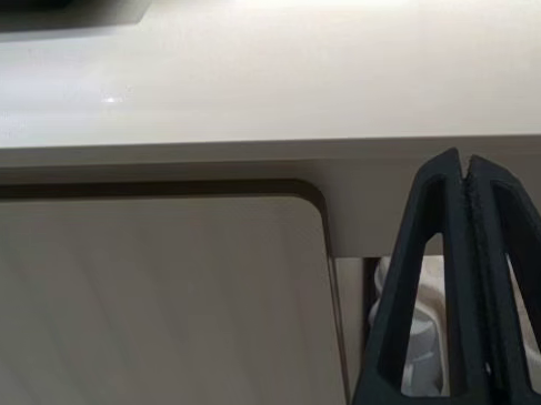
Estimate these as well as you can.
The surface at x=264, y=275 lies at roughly 48.4 cm from the camera.
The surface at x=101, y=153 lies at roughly 44.0 cm from the camera.
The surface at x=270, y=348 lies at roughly 53.7 cm from the camera.
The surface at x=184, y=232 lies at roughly 46.5 cm from the camera.
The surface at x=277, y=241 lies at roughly 46.1 cm from the camera.
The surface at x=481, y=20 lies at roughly 49.5 cm from the camera.
